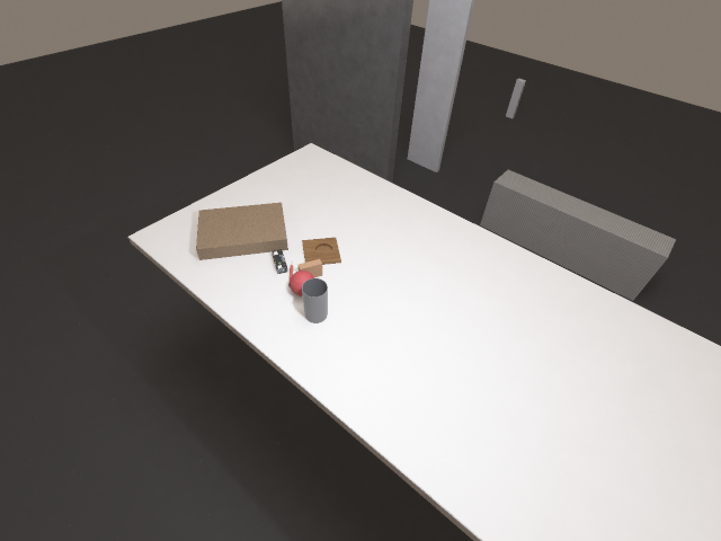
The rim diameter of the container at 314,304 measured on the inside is 5.8 centimeters.
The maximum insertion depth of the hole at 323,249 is 0.8 centimeters.
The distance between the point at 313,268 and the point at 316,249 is 11.5 centimeters.
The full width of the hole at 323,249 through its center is 4.9 centimeters.
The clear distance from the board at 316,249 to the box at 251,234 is 4.2 centimeters.
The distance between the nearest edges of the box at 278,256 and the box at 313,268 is 3.5 centimeters.
